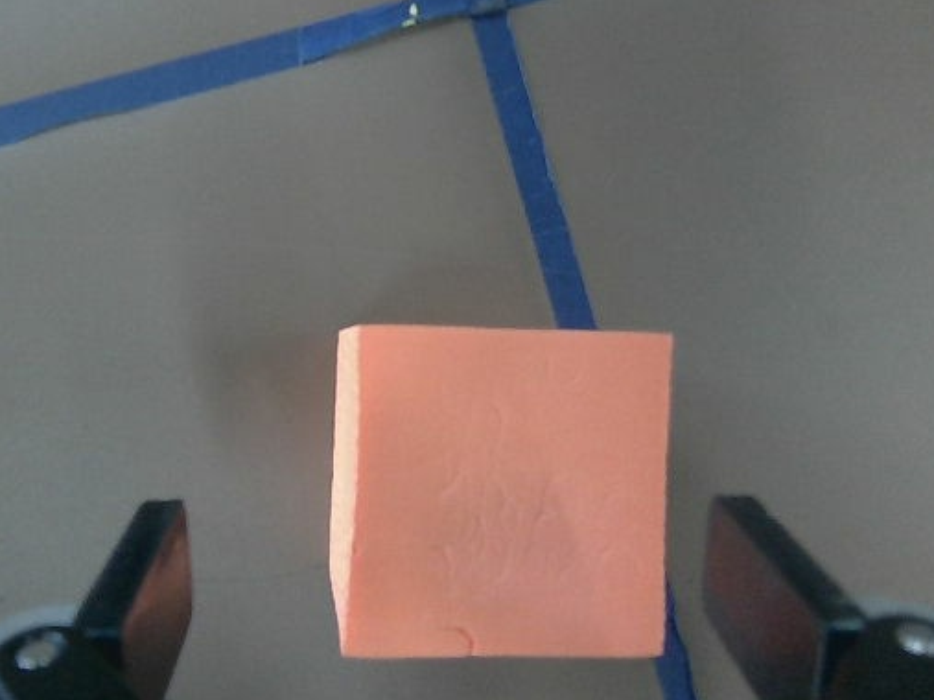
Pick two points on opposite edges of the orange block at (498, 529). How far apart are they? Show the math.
True size ≈ 6.1 cm
Endpoints: (495, 657), (505, 331)
Size in the image = √((505 - 495)² + (657 - 331)²) = 326 px
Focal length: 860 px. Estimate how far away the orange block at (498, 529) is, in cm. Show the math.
Distance = focal length × true size / size in the image = 860 × 6.1 / 326 = 16.1 cm
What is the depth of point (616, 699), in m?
0.222
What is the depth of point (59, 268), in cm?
21.4
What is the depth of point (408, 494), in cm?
16.0
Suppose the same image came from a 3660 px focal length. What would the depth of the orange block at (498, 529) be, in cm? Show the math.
Distance = focal length × true size / size in the image = 3660 × 6.1 / 326 = 68.5 cm
